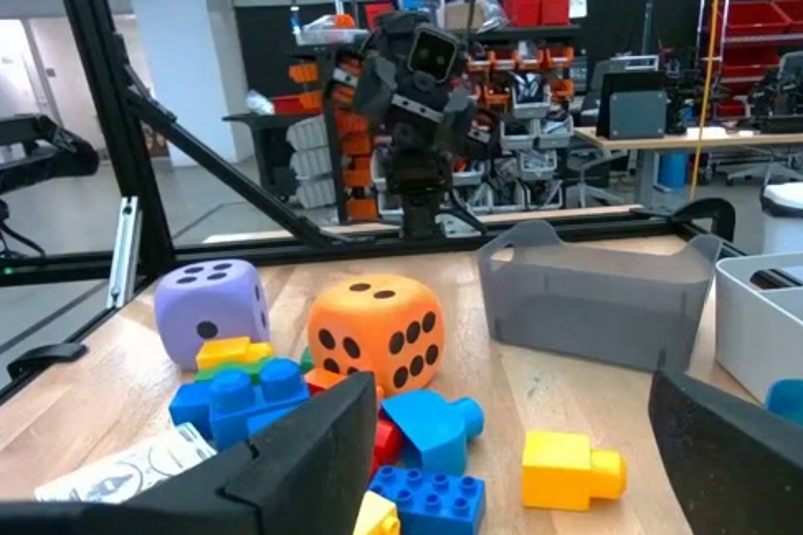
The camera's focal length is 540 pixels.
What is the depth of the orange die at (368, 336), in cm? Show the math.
Actual size ~ 10.7 cm
Edge pixels: (306, 336), (445, 336)
Apparent size = 445 - 306 = 139 px
Depth = focal length * actual size / apparent size = 540 * 10.7 / 139 = 41.6 cm
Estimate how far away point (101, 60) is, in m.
0.619
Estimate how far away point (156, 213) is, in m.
0.695
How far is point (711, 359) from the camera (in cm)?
44.8
